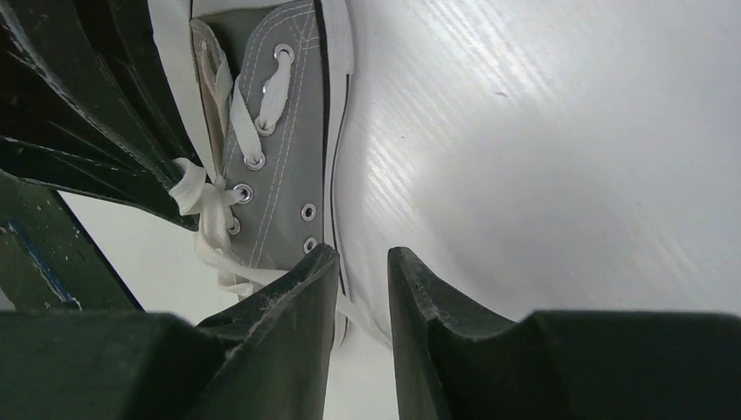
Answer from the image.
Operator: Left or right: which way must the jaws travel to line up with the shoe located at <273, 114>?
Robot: left
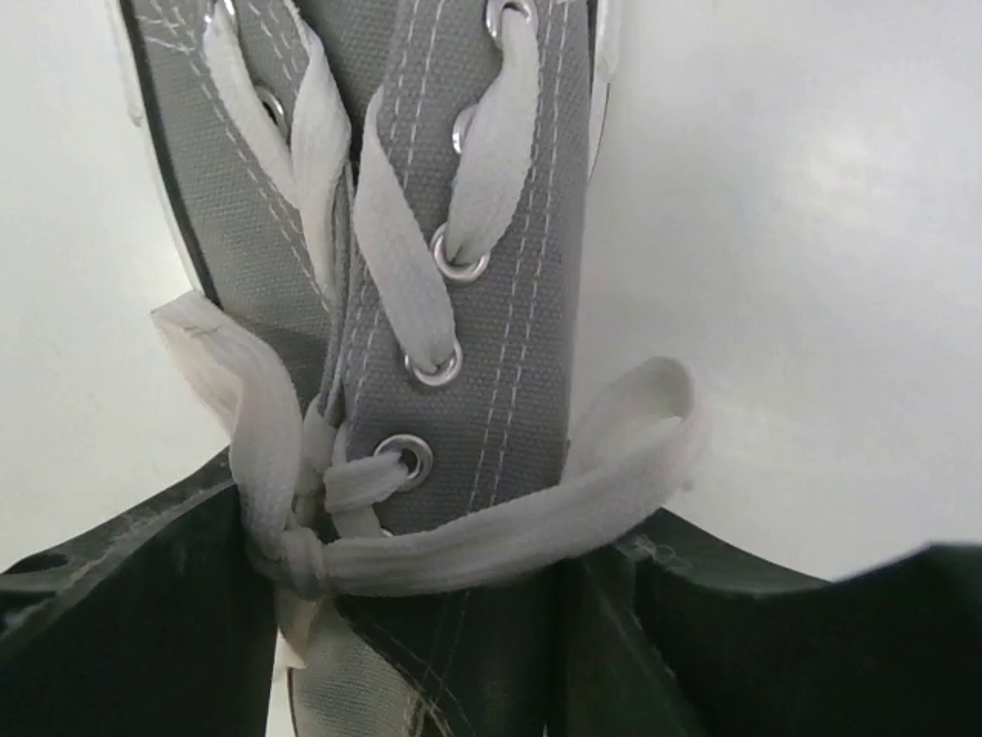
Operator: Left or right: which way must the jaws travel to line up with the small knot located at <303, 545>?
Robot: left
